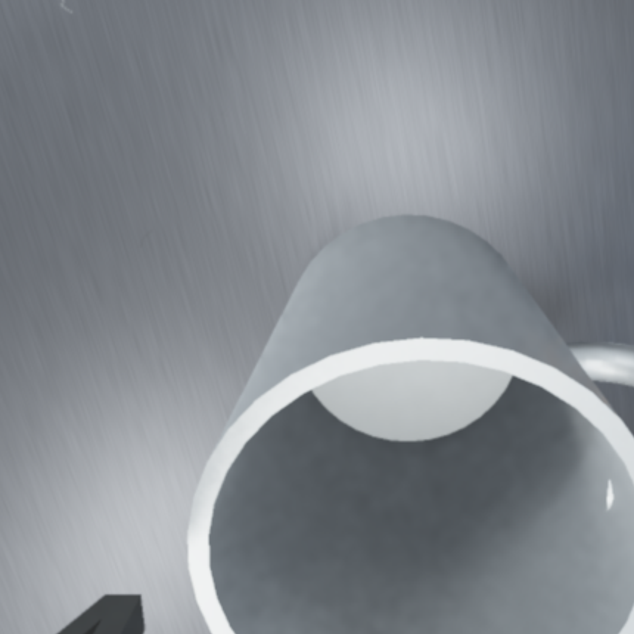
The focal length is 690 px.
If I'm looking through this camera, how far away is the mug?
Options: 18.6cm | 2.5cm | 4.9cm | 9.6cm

18.6cm

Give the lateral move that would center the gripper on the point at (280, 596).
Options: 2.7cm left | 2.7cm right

2.7cm left

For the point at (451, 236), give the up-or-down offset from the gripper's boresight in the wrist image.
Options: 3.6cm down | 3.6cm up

3.6cm up

